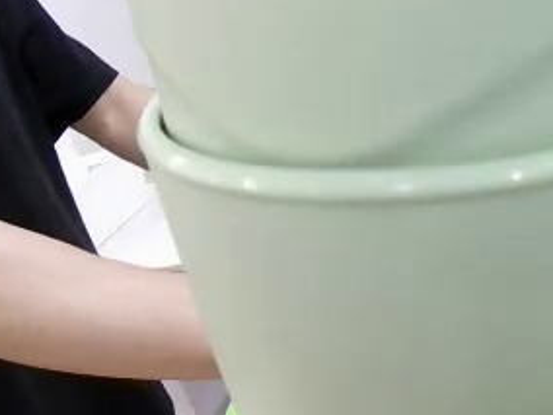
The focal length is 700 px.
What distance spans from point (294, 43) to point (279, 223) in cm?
1.8

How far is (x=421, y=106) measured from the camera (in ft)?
0.206

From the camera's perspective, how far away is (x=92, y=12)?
2172 mm

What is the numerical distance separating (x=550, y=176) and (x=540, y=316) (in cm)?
1.7

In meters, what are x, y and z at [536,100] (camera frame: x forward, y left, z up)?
(0.061, -0.024, 0.010)

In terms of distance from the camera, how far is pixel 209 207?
2.95 inches

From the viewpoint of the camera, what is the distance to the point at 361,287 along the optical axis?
0.232ft

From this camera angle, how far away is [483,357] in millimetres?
73

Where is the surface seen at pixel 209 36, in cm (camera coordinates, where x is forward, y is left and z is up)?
(6.8, 0.7, 1.7)

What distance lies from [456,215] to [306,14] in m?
0.023

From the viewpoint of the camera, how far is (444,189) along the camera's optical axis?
0.063 metres

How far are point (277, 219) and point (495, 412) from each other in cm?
3.5

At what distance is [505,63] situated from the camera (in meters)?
0.060

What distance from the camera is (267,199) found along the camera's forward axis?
6.9 cm

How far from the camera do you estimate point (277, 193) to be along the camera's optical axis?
0.225 feet

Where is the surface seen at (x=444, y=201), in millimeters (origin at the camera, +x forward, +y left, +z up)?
(63, -15, 0)

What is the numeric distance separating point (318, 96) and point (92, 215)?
1.520m

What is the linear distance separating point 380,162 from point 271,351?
0.029m
